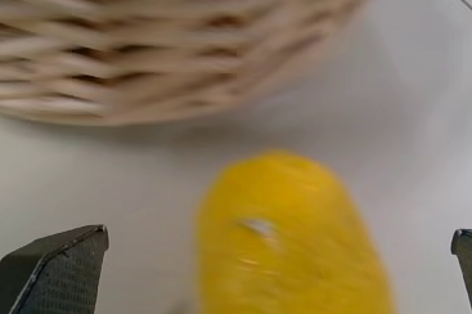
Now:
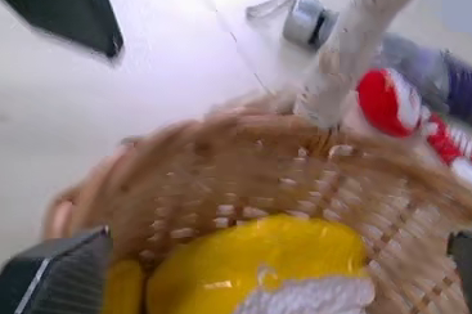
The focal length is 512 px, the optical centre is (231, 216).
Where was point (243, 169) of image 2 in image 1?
out of view
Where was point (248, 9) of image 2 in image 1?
out of view
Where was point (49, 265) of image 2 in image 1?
on the gripper
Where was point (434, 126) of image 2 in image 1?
out of view
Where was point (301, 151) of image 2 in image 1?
out of view
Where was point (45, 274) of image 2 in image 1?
on the gripper
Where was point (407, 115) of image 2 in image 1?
out of view
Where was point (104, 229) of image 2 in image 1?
on the gripper
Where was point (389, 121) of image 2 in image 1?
out of view
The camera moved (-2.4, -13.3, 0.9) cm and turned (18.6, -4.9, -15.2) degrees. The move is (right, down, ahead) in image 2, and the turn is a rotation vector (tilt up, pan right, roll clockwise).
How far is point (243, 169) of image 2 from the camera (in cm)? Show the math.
Match in image 1: out of view, so can't triangulate
Depth by eye ≈ 20.9 cm
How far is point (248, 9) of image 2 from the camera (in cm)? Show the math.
Match in image 1: out of view, so can't triangulate
Depth by eye ≈ 48.5 cm
